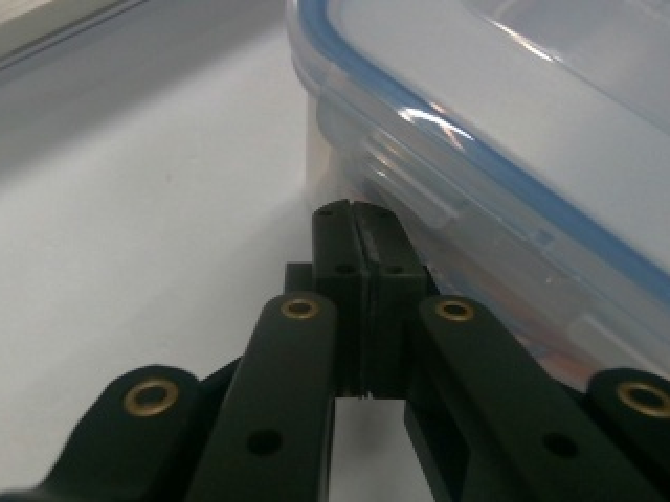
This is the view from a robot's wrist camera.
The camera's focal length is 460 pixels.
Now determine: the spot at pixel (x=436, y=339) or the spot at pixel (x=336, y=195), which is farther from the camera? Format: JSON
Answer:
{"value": "spot at pixel (x=336, y=195)"}
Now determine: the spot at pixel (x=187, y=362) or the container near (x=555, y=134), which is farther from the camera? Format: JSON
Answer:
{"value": "container near (x=555, y=134)"}
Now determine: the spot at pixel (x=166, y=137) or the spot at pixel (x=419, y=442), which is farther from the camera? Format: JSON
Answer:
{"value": "spot at pixel (x=166, y=137)"}
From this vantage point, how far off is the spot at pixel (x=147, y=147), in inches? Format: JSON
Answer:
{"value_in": 5.7}
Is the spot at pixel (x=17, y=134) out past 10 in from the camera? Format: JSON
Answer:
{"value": false}
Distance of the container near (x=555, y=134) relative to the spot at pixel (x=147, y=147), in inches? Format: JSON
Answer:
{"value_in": 5.4}
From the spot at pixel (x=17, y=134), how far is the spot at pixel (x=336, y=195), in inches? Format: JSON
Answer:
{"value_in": 4.1}
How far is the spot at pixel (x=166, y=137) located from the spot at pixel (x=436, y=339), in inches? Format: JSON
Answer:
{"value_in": 4.5}
